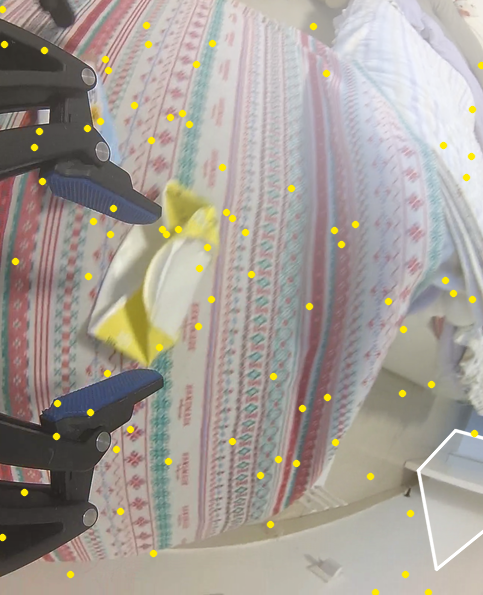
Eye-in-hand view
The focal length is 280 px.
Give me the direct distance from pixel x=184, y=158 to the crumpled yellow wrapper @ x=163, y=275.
12.4 centimeters.
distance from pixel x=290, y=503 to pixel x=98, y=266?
37.2 centimeters.
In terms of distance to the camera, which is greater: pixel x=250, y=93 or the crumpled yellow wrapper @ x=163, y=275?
Pixel x=250, y=93.
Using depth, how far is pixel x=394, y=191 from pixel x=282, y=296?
15.1 centimeters.
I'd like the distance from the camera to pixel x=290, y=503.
30.2 centimeters.
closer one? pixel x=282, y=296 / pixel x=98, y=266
Pixel x=98, y=266.
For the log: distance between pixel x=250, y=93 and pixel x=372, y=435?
126.8 centimeters.
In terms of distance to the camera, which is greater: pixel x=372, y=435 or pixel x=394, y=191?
Pixel x=372, y=435.
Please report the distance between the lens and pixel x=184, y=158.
22.0 centimeters.
